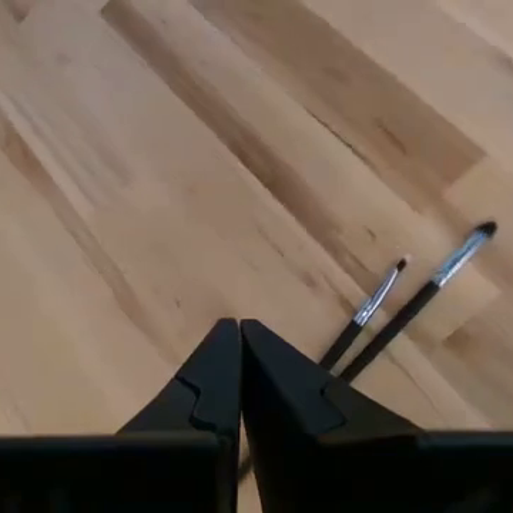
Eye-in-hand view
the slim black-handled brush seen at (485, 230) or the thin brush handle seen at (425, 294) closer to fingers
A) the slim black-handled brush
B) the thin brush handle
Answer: B)
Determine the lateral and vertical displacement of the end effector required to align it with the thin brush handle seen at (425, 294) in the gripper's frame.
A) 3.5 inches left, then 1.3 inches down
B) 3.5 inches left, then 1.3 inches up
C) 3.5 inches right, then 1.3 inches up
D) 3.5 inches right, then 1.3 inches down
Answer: D)
